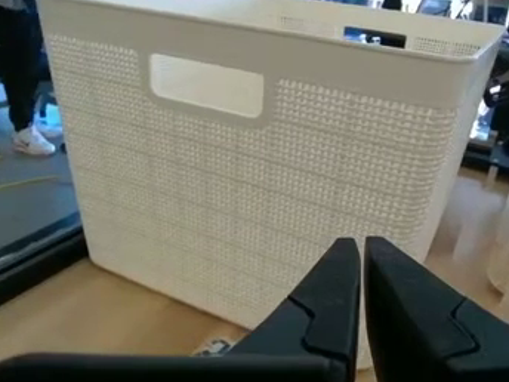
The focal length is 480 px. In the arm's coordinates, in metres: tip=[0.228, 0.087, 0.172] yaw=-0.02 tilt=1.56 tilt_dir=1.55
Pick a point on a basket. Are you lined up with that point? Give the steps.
Basket: at (268, 142)
Going straight down, the gripper lands: below the image
Offset right in the image ≈ -0.026 m
Offset up in the image ≈ 0.146 m
Image right, in the arm's axes = (cos(yaw), sin(yaw)) = (cos(-0.02), sin(-0.02)) = (1.000, -0.020)
Image up, in the arm's axes = (-sin(yaw), cos(yaw)) = (0.020, 1.000)
Move = offset right × image right + offset up × image up = -0.026 × (1.000, -0.020) + 0.146 × (0.020, 1.000) = (-0.023, 0.147) m
Goal = tip + move = (0.228, 0.087) + (-0.023, 0.147) = (0.205, 0.234) m
Length of the move = √((-0.023)² + 0.147²) = 0.149 m
Lined up (within 0.02 m)? 0.149 ≥ 0.02, so no
